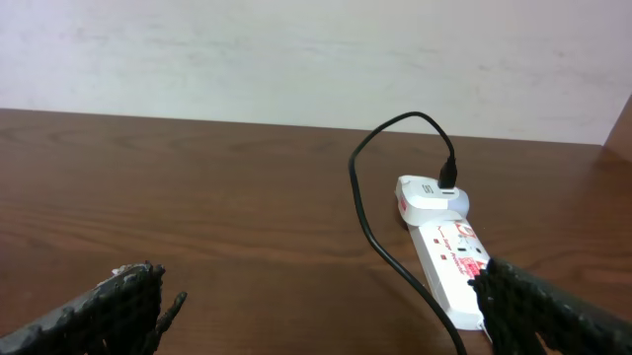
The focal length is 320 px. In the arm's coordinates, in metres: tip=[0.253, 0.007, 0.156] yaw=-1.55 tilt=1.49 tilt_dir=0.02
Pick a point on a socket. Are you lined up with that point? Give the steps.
Socket: at (449, 250)
Spot straight below the gripper: below the image
Offset right in the image ≈ 0.138 m
Offset up in the image ≈ 0.173 m
Image right, in the arm's axes = (cos(yaw), sin(yaw)) = (cos(-1.55), sin(-1.55)) = (0.021, -1.000)
Image up, in the arm's axes = (-sin(yaw), cos(yaw)) = (1.000, 0.021)
Move = offset right · image right + offset up · image up = 0.138 · (0.021, -1.000) + 0.173 · (1.000, 0.021) = (0.176, -0.134) m
New position = tip + move = (0.253, 0.007) + (0.176, -0.134) = (0.429, -0.127) m
Length of the move = √(0.176² + (-0.134)²) = 0.221 m
Lined up (within 0.02 m)? 0.221 ≥ 0.02, so no
